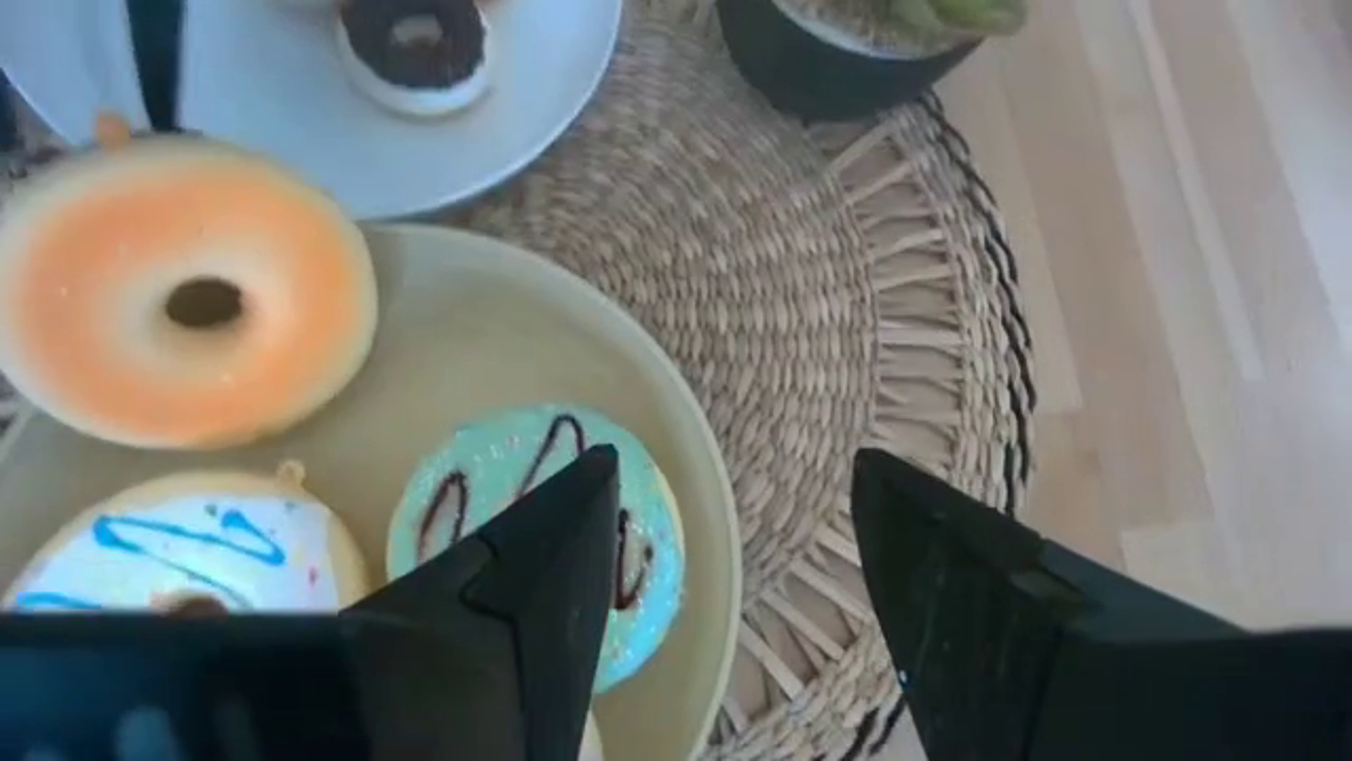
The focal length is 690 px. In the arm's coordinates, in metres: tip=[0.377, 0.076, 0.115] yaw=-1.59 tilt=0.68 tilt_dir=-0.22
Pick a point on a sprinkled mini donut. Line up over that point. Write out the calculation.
Sprinkled mini donut: at (510, 451)
Where the gripper would land: (663, 539)
Error right in the picture: about -0.043 m
Error up in the picture: about 0.023 m
Picture right, in the arm's axes = (cos(yaw), sin(yaw)) = (cos(-1.59), sin(-1.59)) = (-0.019, -1.000)
Picture up, in the arm's axes = (-sin(yaw), cos(yaw)) = (1.000, -0.019)
Move = error right * picture right + error up * picture up = -0.043 * (-0.019, -1.000) + 0.023 * (1.000, -0.019) = (0.024, 0.043) m
Goal = tip + move = (0.377, 0.076) + (0.024, 0.043) = (0.401, 0.119) m
Length of the move = sqrt(0.024^2 + 0.043^2) = 0.049 m
Already lined up (within 0.02 m)? 0.049 >= 0.02, so no
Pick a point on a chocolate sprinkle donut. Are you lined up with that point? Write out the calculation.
Chocolate sprinkle donut: at (415, 39)
Where the gripper would land: (663, 539)
Error right in the picture: about -0.085 m
Error up in the picture: about 0.158 m
Picture right, in the arm's axes = (cos(yaw), sin(yaw)) = (cos(-1.59), sin(-1.59)) = (-0.019, -1.000)
Picture up, in the arm's axes = (-sin(yaw), cos(yaw)) = (1.000, -0.019)
Move = error right * picture right + error up * picture up = -0.085 * (-0.019, -1.000) + 0.158 * (1.000, -0.019) = (0.160, 0.082) m
Goal = tip + move = (0.377, 0.076) + (0.160, 0.082) = (0.537, 0.158) m
Length of the move = sqrt(0.160^2 + 0.082^2) = 0.180 m
Lined up (within 0.02 m)? 0.180 >= 0.02, so no
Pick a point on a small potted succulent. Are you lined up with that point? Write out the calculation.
Small potted succulent: at (837, 56)
Where the gripper would land: (663, 539)
Error right in the picture: about 0.051 m
Error up in the picture: about 0.150 m
Picture right, in the arm's axes = (cos(yaw), sin(yaw)) = (cos(-1.59), sin(-1.59)) = (-0.019, -1.000)
Picture up, in the arm's axes = (-sin(yaw), cos(yaw)) = (1.000, -0.019)
Move = error right * picture right + error up * picture up = 0.051 * (-0.019, -1.000) + 0.150 * (1.000, -0.019) = (0.149, -0.054) m
Goal = tip + move = (0.377, 0.076) + (0.149, -0.054) = (0.526, 0.022) m
Length of the move = sqrt(0.149^2 + (-0.054)^2) = 0.158 m
Lined up (within 0.02 m)? 0.158 >= 0.02, so no
